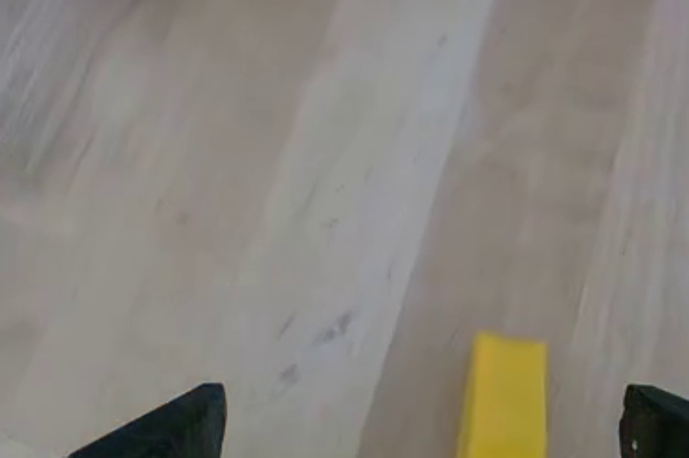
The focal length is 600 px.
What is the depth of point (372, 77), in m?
0.179
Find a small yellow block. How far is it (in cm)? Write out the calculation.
Location: (503, 420)
Endpoints: (465, 408), (545, 420)
Span in pixels = √((545 − 465)² + (420 − 408)²) = 81 px
True span ≈ 1.9 cm
Distance = focal length × true span ÷ span in pixels = 600 × 1.9 ÷ 81 = 14.1 cm
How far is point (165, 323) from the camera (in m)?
0.164
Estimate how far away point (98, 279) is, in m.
0.166
